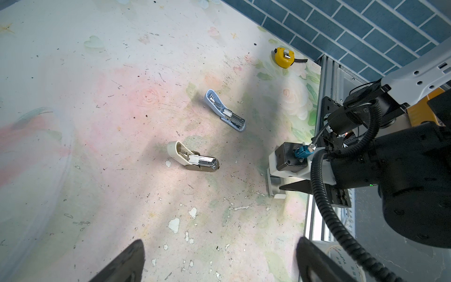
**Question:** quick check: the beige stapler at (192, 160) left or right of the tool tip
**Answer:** left

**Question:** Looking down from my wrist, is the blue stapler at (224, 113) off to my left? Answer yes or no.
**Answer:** no

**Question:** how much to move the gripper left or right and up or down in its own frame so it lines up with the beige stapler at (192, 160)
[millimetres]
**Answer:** left by 45 millimetres / down by 50 millimetres

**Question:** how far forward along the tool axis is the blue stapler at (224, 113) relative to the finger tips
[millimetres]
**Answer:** around 286 millimetres

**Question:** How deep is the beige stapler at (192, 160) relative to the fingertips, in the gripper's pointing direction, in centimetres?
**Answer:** around 19 centimetres

